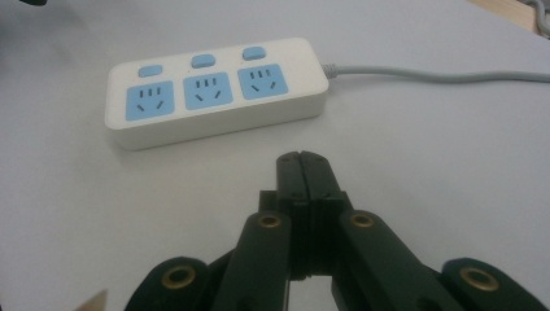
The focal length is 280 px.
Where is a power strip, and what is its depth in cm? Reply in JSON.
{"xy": [206, 93], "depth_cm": 21.0}
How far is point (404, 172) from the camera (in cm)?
20.9
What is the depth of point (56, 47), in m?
0.278
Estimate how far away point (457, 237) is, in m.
0.184
